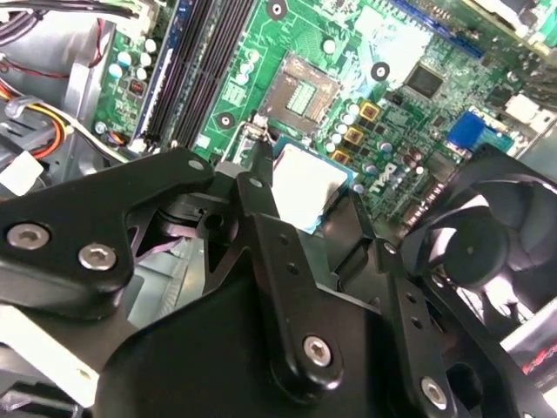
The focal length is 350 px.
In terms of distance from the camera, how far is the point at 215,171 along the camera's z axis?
11.8cm

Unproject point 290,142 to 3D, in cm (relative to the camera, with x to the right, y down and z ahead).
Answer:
(0.5, -2.7, 14.4)

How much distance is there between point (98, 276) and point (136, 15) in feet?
0.555

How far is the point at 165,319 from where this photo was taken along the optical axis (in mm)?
66

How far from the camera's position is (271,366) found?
6.5cm

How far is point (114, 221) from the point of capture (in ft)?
0.247

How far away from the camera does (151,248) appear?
100 mm

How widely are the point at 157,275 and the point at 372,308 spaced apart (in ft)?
0.834

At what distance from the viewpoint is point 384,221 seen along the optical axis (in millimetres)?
277

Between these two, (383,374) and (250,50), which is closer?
(383,374)

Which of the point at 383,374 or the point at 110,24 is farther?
the point at 110,24

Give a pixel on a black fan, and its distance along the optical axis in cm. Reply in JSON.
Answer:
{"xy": [479, 252], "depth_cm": 16.6}

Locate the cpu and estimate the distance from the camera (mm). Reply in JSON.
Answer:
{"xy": [302, 179], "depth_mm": 151}

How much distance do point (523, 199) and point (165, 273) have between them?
270 millimetres

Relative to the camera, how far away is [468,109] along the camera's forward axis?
0.232 meters

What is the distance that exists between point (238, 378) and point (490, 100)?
0.246 metres

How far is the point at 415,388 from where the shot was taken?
0.222 feet

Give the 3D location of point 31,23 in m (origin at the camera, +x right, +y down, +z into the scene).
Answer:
(-0.119, -0.088, 0.166)
